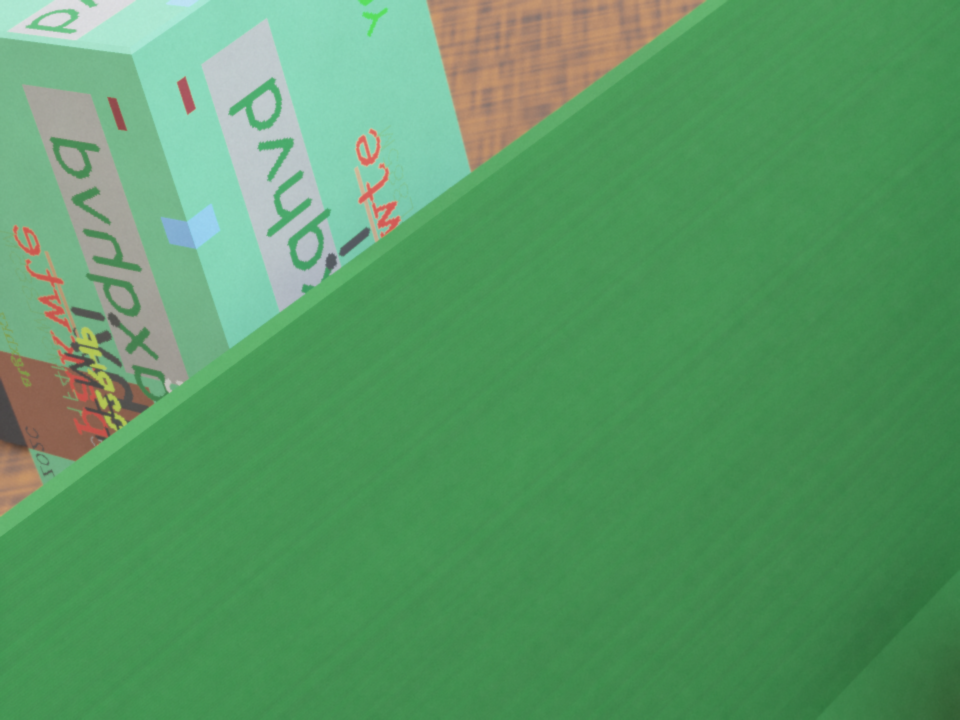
1. Compared with the surface at <800, 670>, is the surface at <145, 715> farther from the camera? True or false?
false
2. depth from camera for the surface at <50, 615>
(in metres) Leave out the unit.
0.370
3. 0.3 metres — is the surface at <83, 594> closer than that to the camera? True or false?
false
4. what depth is the surface at <182, 692> at
(in metres) Leave out the unit.
0.394
5. Distance from the surface at <62, 543> to the surface at <50, 615>? (in metres) Leave out the unit.
0.011
6. I'd like the distance from the camera to the surface at <62, 543>. (in metres) Leave out the unit.
0.369
7. I need the actual distance from the surface at <83, 594> to the surface at <800, 670>, not the on-screen one. (in metres) Leave out the unit.
0.203
